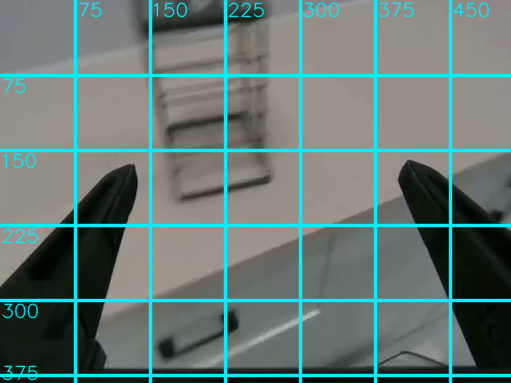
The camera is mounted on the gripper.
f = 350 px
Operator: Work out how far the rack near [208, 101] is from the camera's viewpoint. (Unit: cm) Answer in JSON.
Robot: {"estimate_cm": 50.3}
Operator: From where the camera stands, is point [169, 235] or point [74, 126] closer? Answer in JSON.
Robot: {"estimate": "point [169, 235]"}
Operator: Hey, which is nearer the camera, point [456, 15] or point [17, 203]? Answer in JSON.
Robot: {"estimate": "point [17, 203]"}
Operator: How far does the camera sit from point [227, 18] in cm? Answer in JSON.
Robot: {"estimate_cm": 28.9}
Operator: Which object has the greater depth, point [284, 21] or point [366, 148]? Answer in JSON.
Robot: {"estimate": "point [284, 21]"}
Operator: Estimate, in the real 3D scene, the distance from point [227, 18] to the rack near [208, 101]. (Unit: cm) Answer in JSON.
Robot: {"estimate_cm": 21.9}
